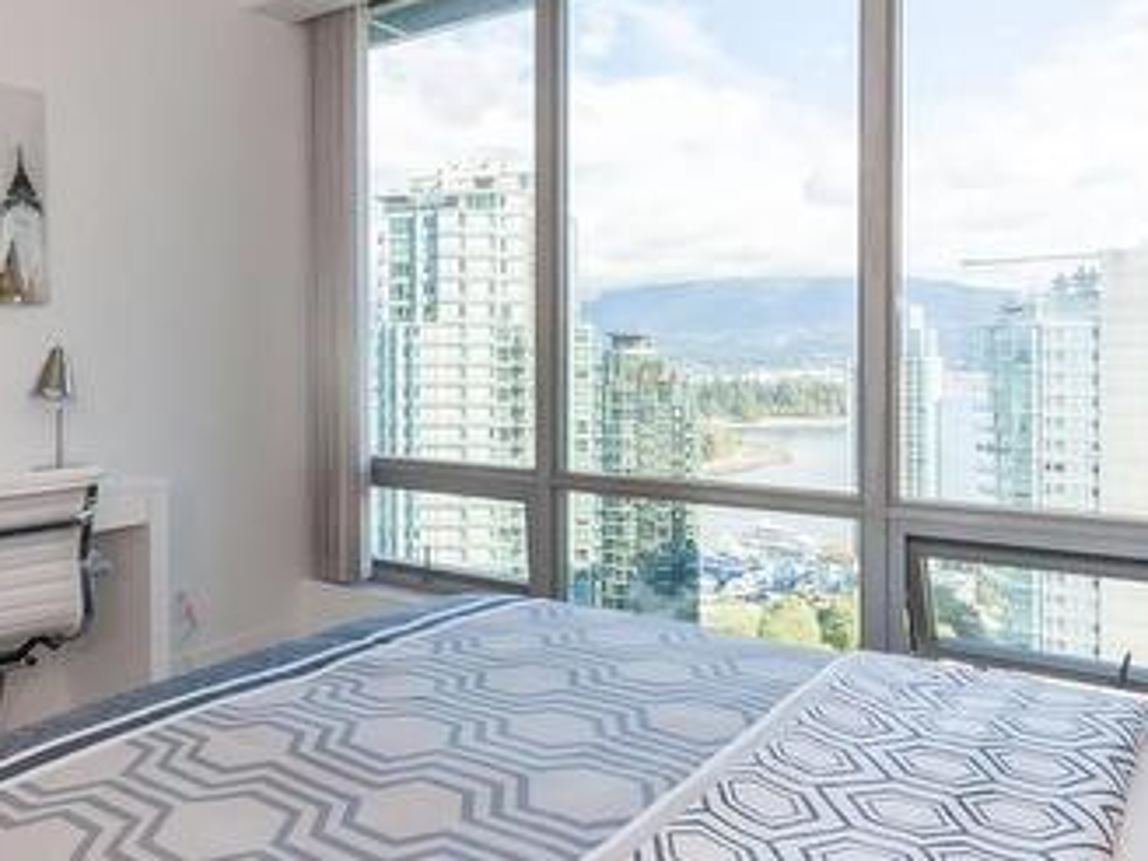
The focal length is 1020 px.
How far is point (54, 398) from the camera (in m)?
3.053
